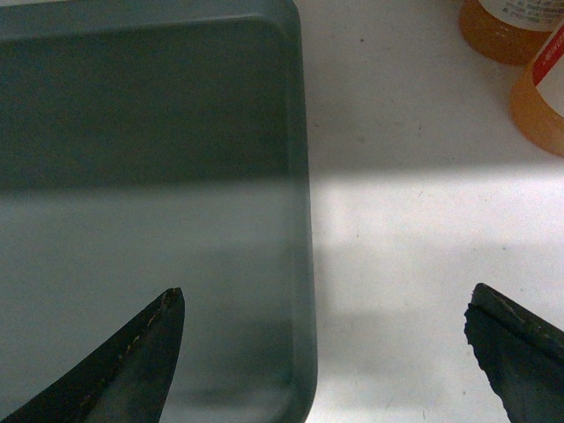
checking depth order, the spot at pixel (x=341, y=69) or the spot at pixel (x=217, y=214) nearer the camera? Return JSON.
Answer:
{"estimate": "spot at pixel (x=217, y=214)"}
Depth of the spot at pixel (x=405, y=204) from the viewer? Answer in cm. Return JSON.
Answer:
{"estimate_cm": 16.6}
Estimate the distance between the camera and the spot at pixel (x=421, y=211). Answer in cm. Return JSON.
Answer:
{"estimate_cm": 16.4}
